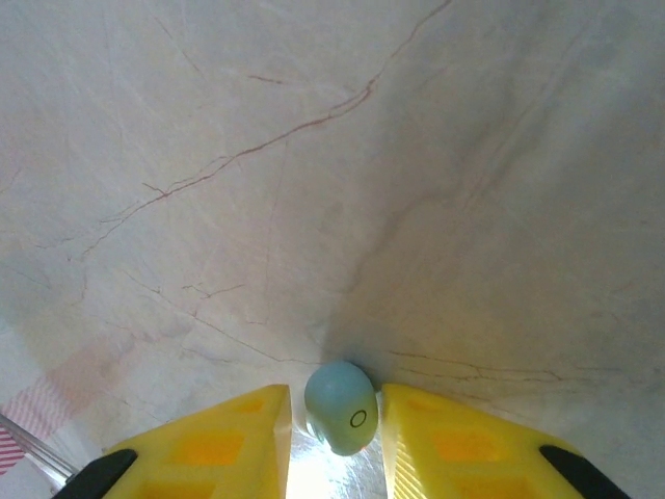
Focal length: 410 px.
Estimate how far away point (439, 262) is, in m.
0.07
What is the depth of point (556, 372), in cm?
6.7
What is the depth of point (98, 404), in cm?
22.9
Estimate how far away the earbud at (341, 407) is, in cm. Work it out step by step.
Real span ~ 2.0 cm
Endpoints: (341, 361), (341, 455)
Span in the image = 455 - 361 = 94 px
Distance = focal length * real span / span in the image = 410 * 2.0 / 94 = 8.7 cm
